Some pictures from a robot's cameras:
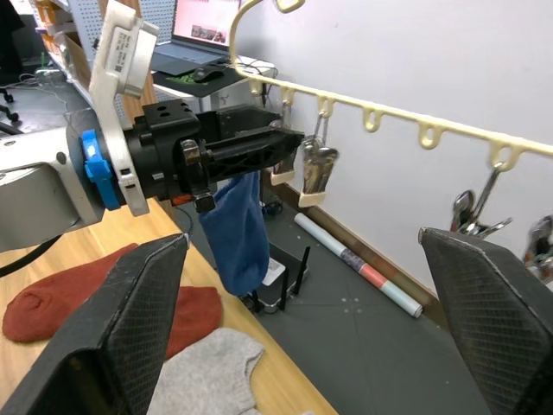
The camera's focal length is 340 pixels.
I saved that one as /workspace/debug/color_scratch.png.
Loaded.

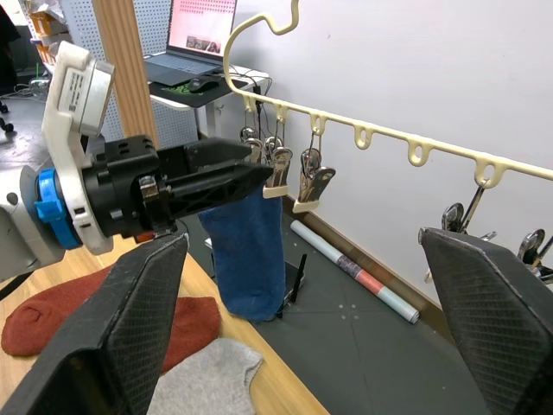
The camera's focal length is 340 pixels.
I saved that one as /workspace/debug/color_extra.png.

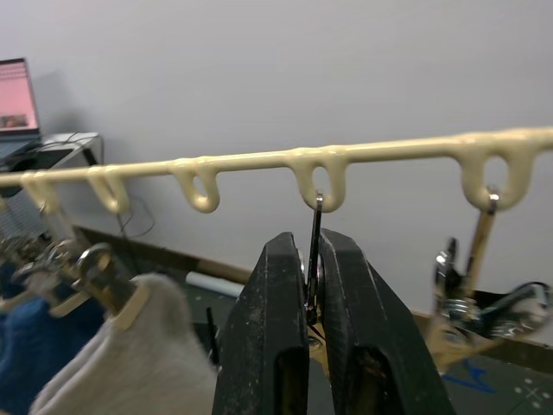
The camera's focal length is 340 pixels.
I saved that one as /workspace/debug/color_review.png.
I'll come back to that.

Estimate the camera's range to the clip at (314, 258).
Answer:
9.6 centimetres
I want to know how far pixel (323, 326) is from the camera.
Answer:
8.2 centimetres
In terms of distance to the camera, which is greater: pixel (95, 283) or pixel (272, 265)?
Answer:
pixel (95, 283)
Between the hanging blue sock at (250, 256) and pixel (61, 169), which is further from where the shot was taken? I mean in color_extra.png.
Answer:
the hanging blue sock at (250, 256)
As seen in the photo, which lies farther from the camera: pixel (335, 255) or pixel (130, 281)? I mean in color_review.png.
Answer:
pixel (130, 281)
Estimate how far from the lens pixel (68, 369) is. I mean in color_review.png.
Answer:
15.1 centimetres
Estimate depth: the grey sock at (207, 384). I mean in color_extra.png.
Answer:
32.7 centimetres
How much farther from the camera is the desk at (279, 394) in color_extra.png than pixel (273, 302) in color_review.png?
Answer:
26.3 centimetres
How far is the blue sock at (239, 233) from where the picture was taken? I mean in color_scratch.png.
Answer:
31.8 centimetres
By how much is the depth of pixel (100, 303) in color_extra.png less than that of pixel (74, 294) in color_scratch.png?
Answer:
30.4 centimetres
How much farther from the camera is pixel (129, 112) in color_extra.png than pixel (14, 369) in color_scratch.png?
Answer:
15.8 centimetres
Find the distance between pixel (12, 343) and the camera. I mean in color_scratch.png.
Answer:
33.6 centimetres
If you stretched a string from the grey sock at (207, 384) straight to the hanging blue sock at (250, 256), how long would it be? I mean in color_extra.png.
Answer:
13.1 centimetres
